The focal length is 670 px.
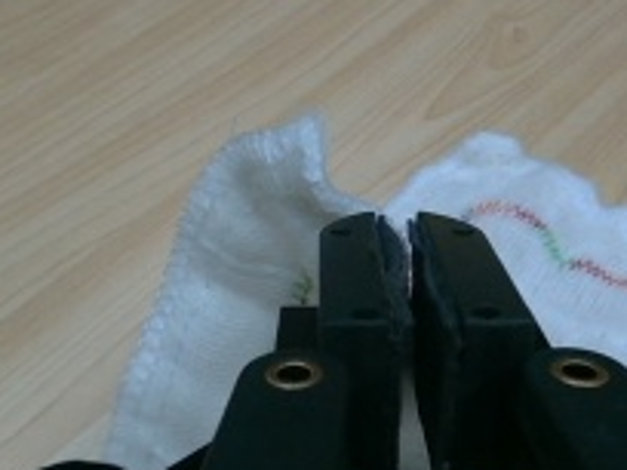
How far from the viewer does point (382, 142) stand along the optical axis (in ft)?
0.792

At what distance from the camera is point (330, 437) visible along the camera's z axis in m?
0.065

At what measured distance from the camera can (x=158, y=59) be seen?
0.273m

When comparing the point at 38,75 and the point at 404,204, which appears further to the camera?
the point at 38,75

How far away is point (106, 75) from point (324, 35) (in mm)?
87

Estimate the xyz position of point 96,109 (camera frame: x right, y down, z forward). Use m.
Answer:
(-0.080, -0.046, 0.258)

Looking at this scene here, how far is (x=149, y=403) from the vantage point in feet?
0.604

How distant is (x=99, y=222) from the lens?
22.5 centimetres

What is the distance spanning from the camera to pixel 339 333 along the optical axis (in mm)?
82

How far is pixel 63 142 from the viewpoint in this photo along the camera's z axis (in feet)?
0.815

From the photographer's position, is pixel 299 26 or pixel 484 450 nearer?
pixel 484 450

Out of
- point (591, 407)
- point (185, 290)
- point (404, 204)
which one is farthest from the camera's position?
point (404, 204)

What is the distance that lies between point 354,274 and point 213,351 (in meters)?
0.105

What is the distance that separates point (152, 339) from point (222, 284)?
0.026 m

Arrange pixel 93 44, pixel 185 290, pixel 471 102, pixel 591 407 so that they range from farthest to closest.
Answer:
pixel 93 44, pixel 471 102, pixel 185 290, pixel 591 407

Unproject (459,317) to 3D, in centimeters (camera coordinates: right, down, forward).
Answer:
(1.8, 1.0, 8.2)

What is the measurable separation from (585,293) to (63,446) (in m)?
0.158

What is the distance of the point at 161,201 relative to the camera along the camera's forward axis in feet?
0.753

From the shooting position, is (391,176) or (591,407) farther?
(391,176)

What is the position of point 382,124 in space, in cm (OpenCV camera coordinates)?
(2.6, -4.0, 24.7)

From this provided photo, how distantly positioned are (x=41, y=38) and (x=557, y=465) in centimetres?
27.8

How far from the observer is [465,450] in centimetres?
8.1

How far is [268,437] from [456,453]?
0.095 ft
